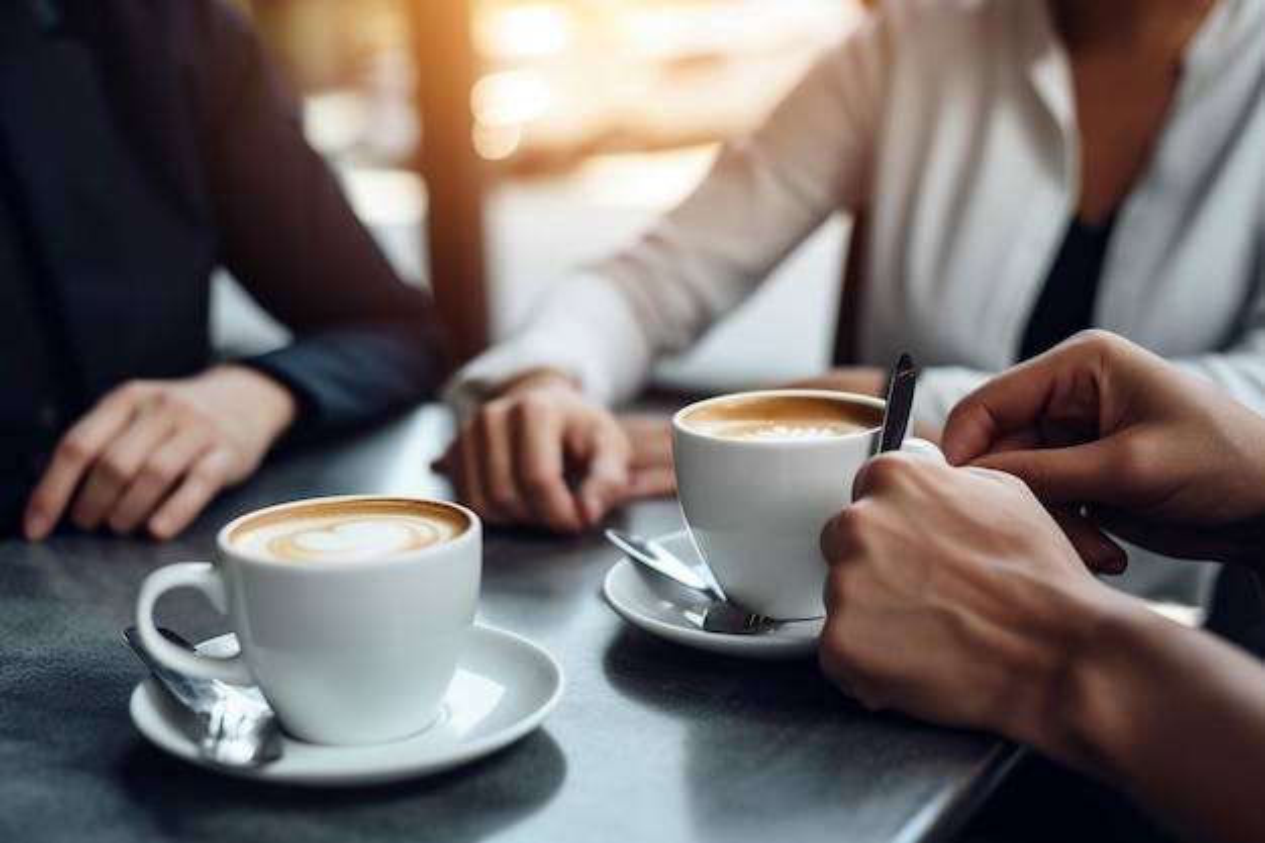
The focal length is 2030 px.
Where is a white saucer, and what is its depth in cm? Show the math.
Pixel: (455, 740)
Endpoints: (152, 740), (560, 696)
Size in the image = √((560 - 152)² + (740 - 696)²) = 410 px
Real size ≈ 14.0 cm
Distance = focal length × real size / size in the image = 2030 × 14.0 / 410 = 69.3 cm
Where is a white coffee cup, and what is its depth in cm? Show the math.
Pixel: (338, 609)
Endpoints: (140, 625), (475, 601)
Size in the image = √((475 - 140)² + (625 - 601)²) = 336 px
Real size ≈ 11.1 cm
Distance = focal length × real size / size in the image = 2030 × 11.1 / 336 = 67.1 cm
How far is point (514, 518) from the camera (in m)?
0.95
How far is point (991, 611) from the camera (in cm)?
69.9
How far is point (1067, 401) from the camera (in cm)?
85.0
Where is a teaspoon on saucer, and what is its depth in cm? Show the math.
Pixel: (696, 583)
Endpoints: (607, 530), (772, 631)
Size in the image = √((772 - 607)² + (631 - 530)²) = 193 px
Real size ≈ 7.9 cm
Distance = focal length × real size / size in the image = 2030 × 7.9 / 193 = 83.1 cm
